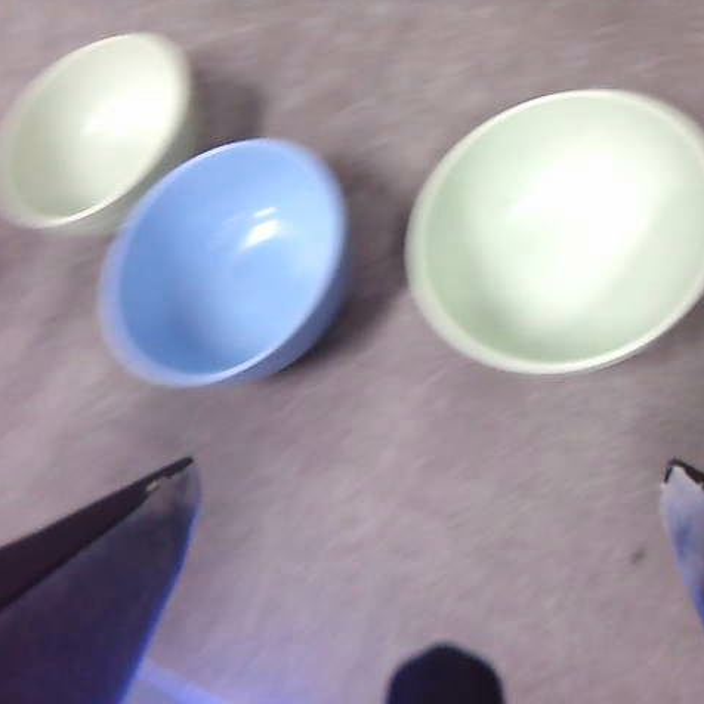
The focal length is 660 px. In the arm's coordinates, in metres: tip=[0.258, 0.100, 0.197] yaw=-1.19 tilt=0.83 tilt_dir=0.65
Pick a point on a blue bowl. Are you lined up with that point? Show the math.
Blue bowl: at (224, 274)
Spot straight below the gripper: (545, 569)
Error right in the image ≈ -0.183 m
Error up in the image ≈ 0.171 m
Image right, in the arm's axes = (cos(yaw), sin(yaw)) = (cos(-1.19), sin(-1.19)) = (0.372, -0.928)
Image up, in the arm's axes = (-sin(yaw), cos(yaw)) = (0.928, 0.372)
Move = error right * image right + error up * image up = -0.183 * (0.372, -0.928) + 0.171 * (0.928, 0.372) = (0.091, 0.233) m
New position = tip + move = (0.258, 0.100) + (0.091, 0.233) = (0.349, 0.333) m
Length of the move = sqrt(0.091^2 + 0.233^2) = 0.250 m
Lined up (within 0.02 m)? 0.250 >= 0.02, so no
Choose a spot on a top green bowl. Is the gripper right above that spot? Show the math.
Top green bowl: at (573, 227)
Spot straight below the gripper: (545, 569)
Error right in the image ≈ 0.025 m
Error up in the image ≈ 0.168 m
Image right, in the arm's axes = (cos(yaw), sin(yaw)) = (cos(-1.19), sin(-1.19)) = (0.372, -0.928)
Image up, in the arm's axes = (-sin(yaw), cos(yaw)) = (0.928, 0.372)
Move = error right * image right + error up * image up = 0.025 * (0.372, -0.928) + 0.168 * (0.928, 0.372) = (0.165, 0.039) m
New position = tip + move = (0.258, 0.100) + (0.165, 0.039) = (0.423, 0.139) m
Length of the move = sqrt(0.165^2 + 0.039^2) = 0.170 m
Lined up (within 0.02 m)? 0.170 >= 0.02, so no
